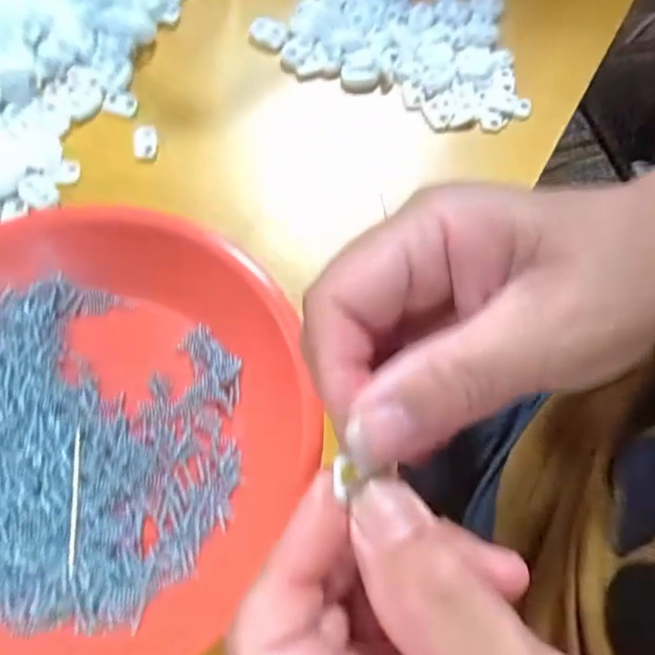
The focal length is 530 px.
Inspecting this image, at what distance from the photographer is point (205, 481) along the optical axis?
22.9 cm

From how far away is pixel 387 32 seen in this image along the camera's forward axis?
1.041ft

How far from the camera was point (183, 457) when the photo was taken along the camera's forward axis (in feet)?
0.76

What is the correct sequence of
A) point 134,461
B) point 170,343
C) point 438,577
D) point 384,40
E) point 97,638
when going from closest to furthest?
point 438,577
point 97,638
point 134,461
point 170,343
point 384,40

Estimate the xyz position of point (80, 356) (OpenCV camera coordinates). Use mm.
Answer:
(-115, 13, 245)

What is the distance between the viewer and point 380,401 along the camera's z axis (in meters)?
0.12

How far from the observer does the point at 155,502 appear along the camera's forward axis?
22.3 centimetres

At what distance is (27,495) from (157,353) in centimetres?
8.0

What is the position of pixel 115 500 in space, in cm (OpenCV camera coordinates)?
(-8.9, 7.3, 22.1)

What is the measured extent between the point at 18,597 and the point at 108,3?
1.011ft

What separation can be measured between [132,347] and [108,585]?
0.10 meters

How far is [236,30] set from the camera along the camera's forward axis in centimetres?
33.3

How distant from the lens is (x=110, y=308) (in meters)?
0.26

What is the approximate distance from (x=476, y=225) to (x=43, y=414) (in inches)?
7.75

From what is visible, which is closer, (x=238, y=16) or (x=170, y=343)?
(x=170, y=343)

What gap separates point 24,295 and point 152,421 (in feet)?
0.28

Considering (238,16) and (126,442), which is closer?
(126,442)

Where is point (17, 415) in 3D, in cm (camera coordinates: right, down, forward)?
(-13.3, 3.8, 22.6)

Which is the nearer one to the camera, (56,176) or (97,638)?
(97,638)

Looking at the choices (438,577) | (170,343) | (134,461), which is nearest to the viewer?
(438,577)

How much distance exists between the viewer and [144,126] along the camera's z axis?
0.951ft

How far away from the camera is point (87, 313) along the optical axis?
25.2 cm

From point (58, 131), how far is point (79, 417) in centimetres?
16.3
